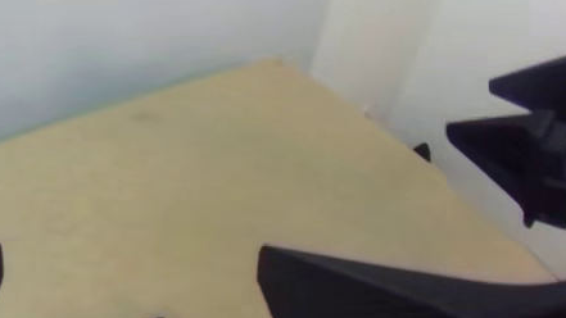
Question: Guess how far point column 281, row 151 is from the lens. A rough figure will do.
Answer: 57 cm

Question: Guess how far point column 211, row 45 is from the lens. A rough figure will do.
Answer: 74 cm

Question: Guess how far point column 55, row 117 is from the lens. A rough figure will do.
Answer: 55 cm

